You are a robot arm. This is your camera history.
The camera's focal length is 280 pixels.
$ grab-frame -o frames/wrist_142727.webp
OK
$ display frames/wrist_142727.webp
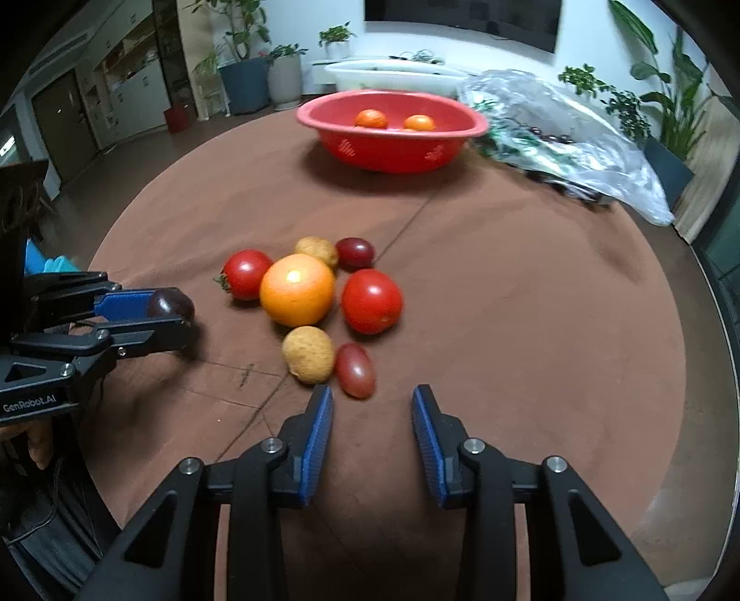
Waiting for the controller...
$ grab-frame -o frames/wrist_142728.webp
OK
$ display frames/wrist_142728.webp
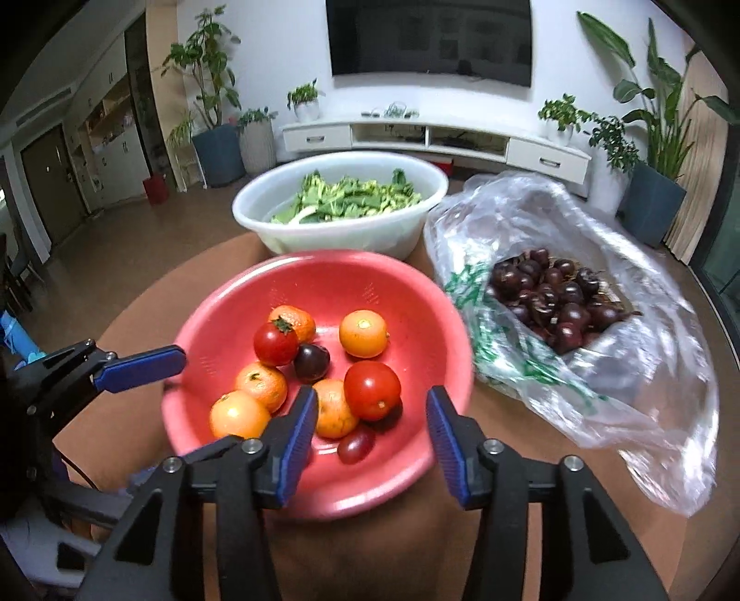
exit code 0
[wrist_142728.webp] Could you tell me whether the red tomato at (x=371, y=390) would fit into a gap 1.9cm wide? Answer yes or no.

no

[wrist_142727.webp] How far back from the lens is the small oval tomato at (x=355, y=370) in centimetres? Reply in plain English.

12.6cm or so.

